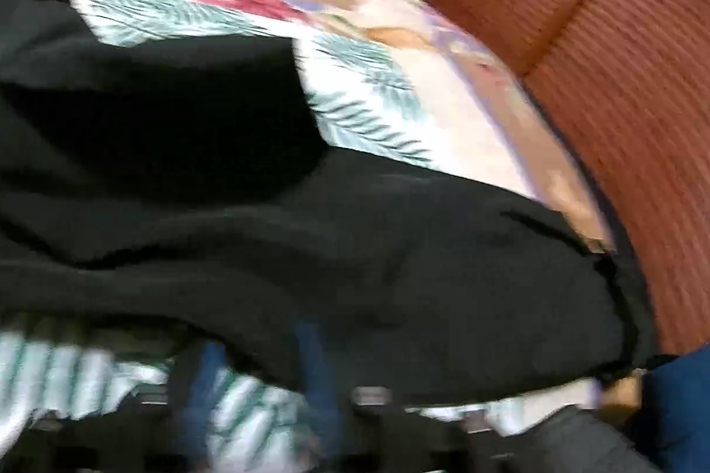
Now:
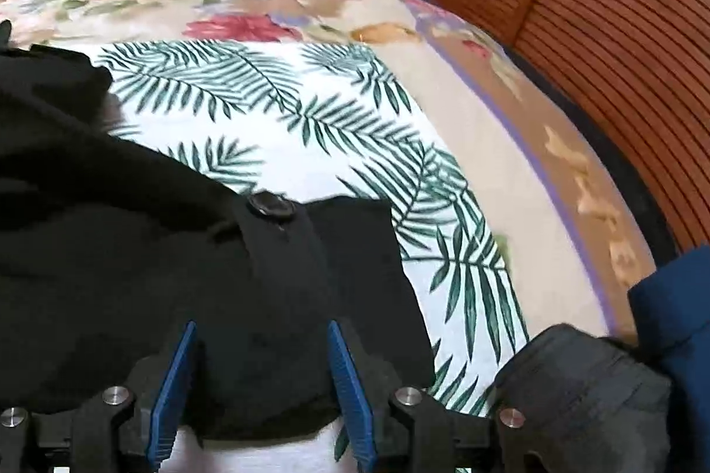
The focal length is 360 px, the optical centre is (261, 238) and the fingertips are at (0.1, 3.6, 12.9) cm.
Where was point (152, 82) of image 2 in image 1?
[138, 35]
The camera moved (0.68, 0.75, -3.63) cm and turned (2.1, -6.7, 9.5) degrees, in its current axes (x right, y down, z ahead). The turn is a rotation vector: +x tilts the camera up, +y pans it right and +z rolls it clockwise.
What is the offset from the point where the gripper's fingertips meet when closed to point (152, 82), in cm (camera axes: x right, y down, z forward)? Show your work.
Match in image 1: (138, 35)
Lens distortion: too large to triangulate
Depth ~ 26.0 cm
Right of the camera ~ -8.7 cm
Down from the camera ~ -12.5 cm
Offset = (right, down, depth) - fingertips = (-8.7, -12.5, 26.0) - (0.1, 3.6, 12.9) = (-8.8, -16.1, 13.1) cm
Between the fingers? no
